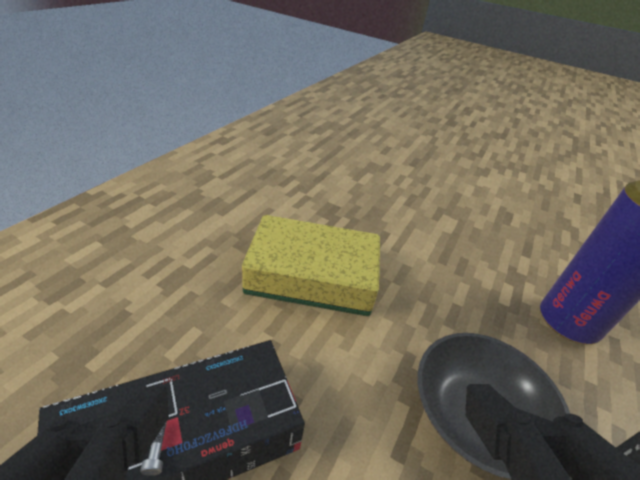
the bowl at (481,366) z distance from camera: 29.1 cm
the can at (599,275) depth value: 28.9 cm
range to the bolt at (154,455): 18.9 cm
straight-line distance the bolt at (154,455) to the sponge at (313,265): 16.9 cm
depth reading for the sponge at (313,265): 31.6 cm
lens-to-box at (208,414) distance: 21.4 cm
the spot at pixel (489,306) z-depth: 35.1 cm
